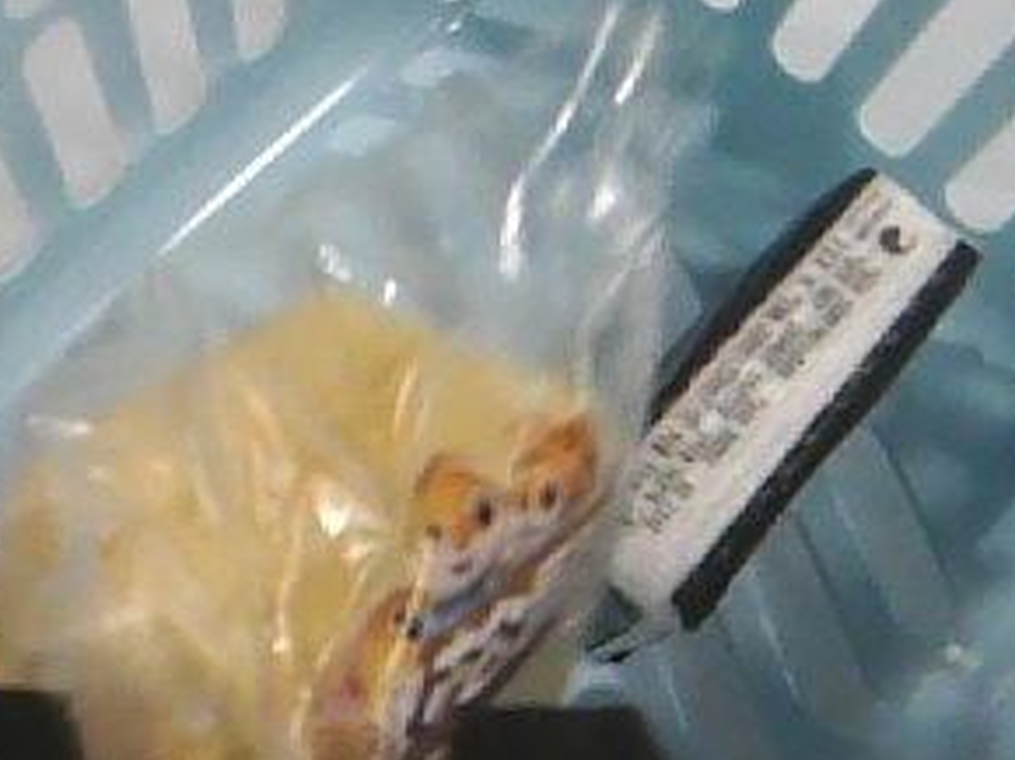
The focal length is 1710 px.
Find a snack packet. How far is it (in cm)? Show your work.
Position in the image: (295, 513)
Edge pixels: (9, 459), (507, 675)
Size in pixels = √((507 - 9)² + (675 - 459)²) = 543 px
True size ≈ 5.1 cm
Depth = focal length · true size / size in pixels = 1710 · 5.1 / 543 = 16.1 cm
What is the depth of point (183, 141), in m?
0.298
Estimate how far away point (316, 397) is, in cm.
16.3
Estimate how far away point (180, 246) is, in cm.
29.8
